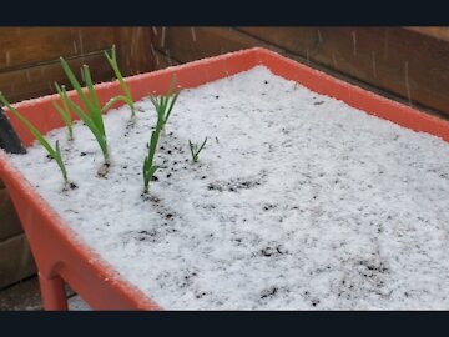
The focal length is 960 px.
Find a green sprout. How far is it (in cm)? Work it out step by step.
Pixel: (160, 124)
Edges: (144, 192), (173, 76)
Apparent size = √((173 − 144)² + (192 − 76)²) = 120 px
Real size ≈ 14.0 cm
Distance from the camera = focal length × real size ÷ apparent size = 960 × 14.0 ÷ 120 = 112.0 cm
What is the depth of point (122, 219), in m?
1.015
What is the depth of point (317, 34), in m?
1.426
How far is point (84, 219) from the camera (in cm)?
100.5
